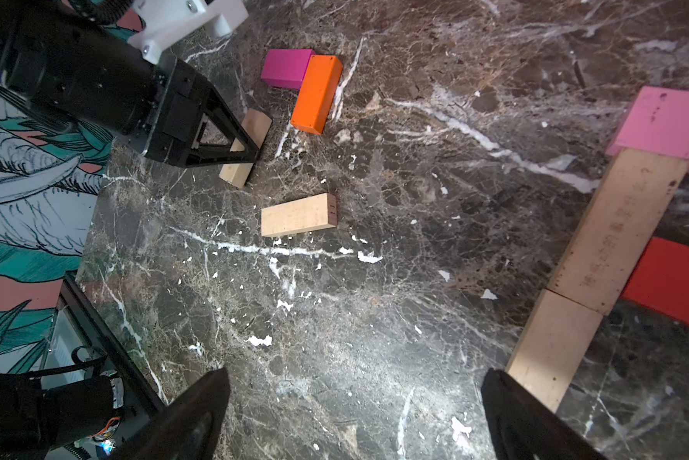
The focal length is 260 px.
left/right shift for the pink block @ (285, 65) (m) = left by 0.067
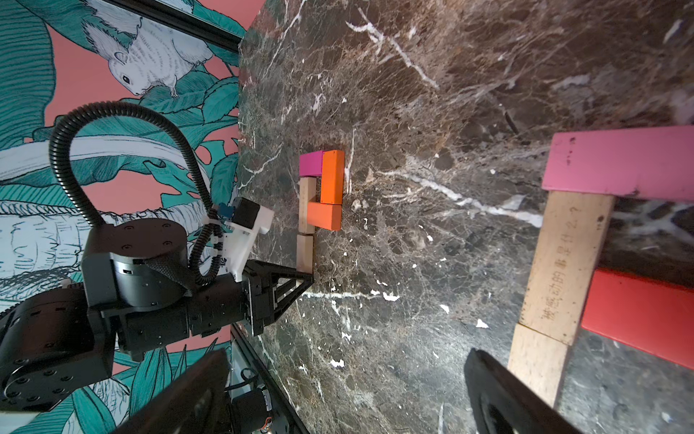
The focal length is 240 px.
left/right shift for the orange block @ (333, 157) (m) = left by 0.014
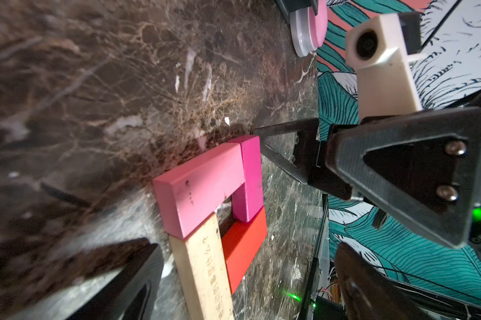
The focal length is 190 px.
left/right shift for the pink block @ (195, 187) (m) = left by 0.027
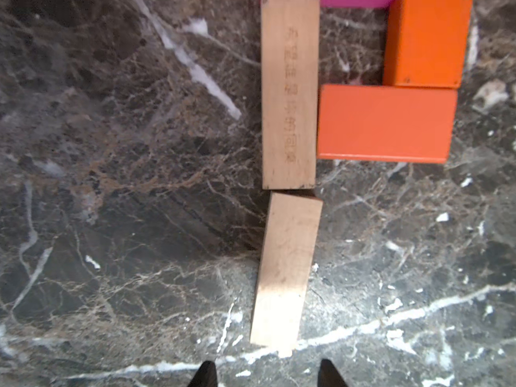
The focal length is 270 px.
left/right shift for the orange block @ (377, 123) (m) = right by 0.051
